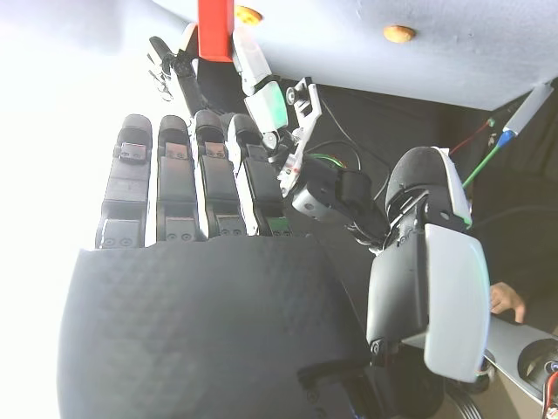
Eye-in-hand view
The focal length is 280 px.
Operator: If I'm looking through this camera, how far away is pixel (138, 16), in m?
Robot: 0.500 m.
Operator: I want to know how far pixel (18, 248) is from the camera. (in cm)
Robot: 38.6 cm.
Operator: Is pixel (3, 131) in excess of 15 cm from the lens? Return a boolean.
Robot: True
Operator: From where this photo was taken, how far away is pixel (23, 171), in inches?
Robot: 14.9 in.
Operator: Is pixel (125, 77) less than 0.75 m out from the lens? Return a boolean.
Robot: True
